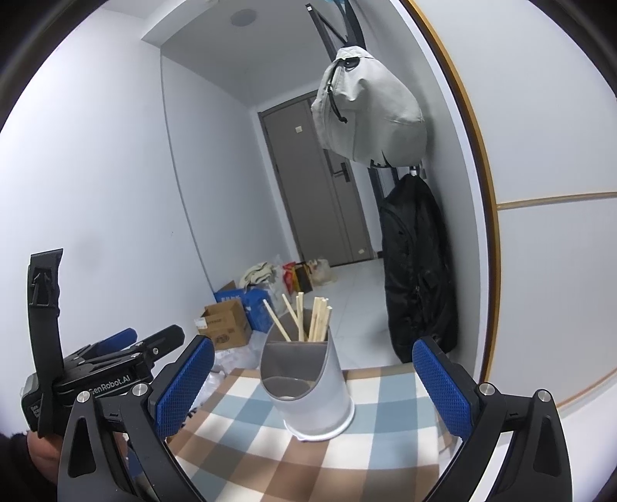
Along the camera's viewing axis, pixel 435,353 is 0.09 meters out.
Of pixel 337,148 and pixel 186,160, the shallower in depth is pixel 337,148.
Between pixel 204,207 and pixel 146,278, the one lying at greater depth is pixel 204,207.
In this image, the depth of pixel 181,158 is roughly 1.33 meters.
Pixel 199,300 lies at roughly 1.36 meters from the camera.
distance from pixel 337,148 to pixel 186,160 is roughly 1.43 meters
